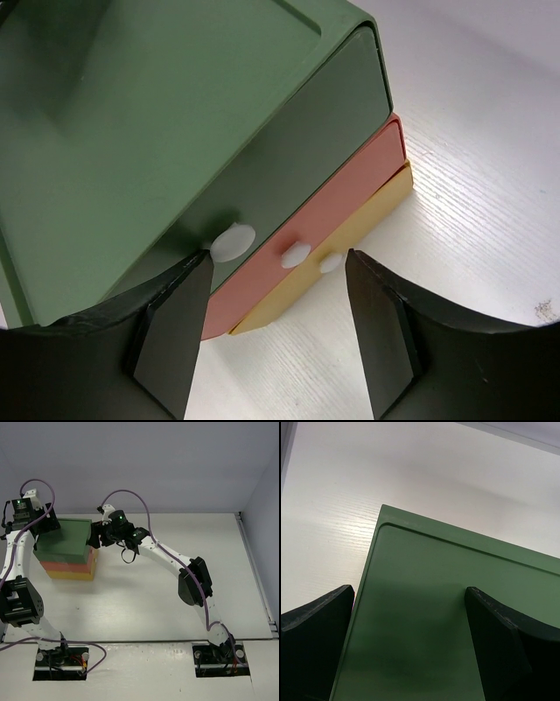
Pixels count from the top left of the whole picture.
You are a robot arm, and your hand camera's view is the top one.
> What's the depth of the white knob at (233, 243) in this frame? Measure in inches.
5.8 in
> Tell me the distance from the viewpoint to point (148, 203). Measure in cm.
13.2 cm
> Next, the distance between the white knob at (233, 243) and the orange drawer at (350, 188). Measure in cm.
8.8 cm
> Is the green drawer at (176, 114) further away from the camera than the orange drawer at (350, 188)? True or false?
false
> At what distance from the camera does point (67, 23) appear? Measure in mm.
179 mm
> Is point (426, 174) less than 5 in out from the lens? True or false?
false
